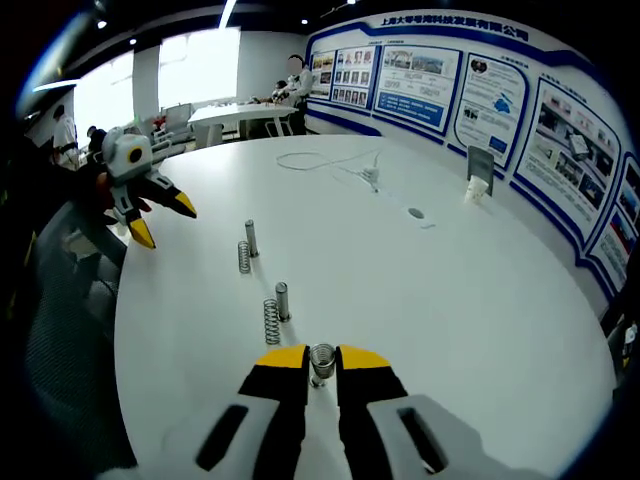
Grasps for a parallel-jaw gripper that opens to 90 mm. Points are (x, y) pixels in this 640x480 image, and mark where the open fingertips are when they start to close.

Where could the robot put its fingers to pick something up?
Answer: [[270, 325], [291, 284]]

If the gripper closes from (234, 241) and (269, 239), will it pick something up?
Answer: Yes

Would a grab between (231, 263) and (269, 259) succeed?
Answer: No

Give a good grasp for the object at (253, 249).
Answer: [[240, 239], [260, 244]]

